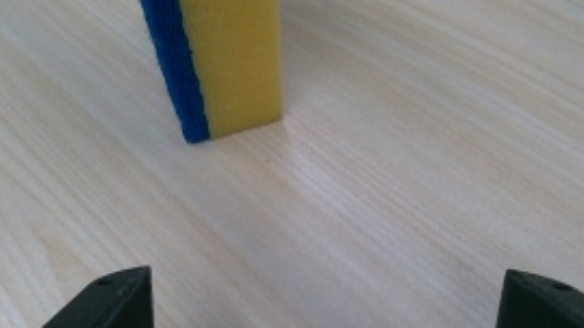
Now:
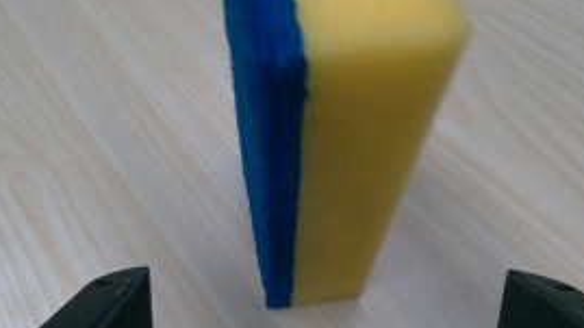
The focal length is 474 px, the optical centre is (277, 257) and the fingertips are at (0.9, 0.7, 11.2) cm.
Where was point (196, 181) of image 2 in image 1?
[102, 47]
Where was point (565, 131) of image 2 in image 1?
out of view
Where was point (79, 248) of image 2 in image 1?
out of view
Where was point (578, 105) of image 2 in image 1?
out of view
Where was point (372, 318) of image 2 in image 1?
[297, 136]
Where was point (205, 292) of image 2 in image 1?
[120, 139]
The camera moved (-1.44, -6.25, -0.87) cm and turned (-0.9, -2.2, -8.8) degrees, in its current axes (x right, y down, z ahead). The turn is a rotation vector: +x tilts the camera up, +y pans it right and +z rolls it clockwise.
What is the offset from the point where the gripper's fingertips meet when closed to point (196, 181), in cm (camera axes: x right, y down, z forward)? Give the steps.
In image 1: (102, 47)
Lens distortion: small
Corrected for the turn = (102, 47) rotated by (0.9, 2.2, 8.8) degrees = (155, 18)
Parallax in y = 18 - 181 = -163 px
Pixels from centre = 18 - 257 = -239 px
Depth = (focal length * move down - pixels from centre * move ahead) / parallax = (474 * (-6.25) - (-239) * (-0.87)) / (-163) = (-2962.5 - 207.93) / (-163) = -3170.43 / (-163) = 19.5 cm
Right of the camera = (x - centre x) * depth / focal length = (196 - 277) * 19.5 / 474 = -3.3 cm
Down from the camera = (y - centre y) * depth / focal length = (181 - 257) * 19.5 / 474 = -3.1 cm
Offset = (right, down, depth) - fingertips = (-3.3, -3.1, 19.5) - (0.9, 0.7, 11.2) = (-4.2, -3.8, 8.3) cm
Would closing now pinch that exact spot? no
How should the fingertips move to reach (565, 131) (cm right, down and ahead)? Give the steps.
In image 1: out of view, so can't triangulate
Estimated depth: about 19.9 cm
Right of the camera: about 12.2 cm
Down from the camera: about -5.4 cm
Offset = (right, down, depth) - fingertips = (12.2, -5.4, 19.9) - (0.9, 0.7, 11.2) = (11.3, -6.1, 8.7) cm
Would closing now pinch that exact spot? no
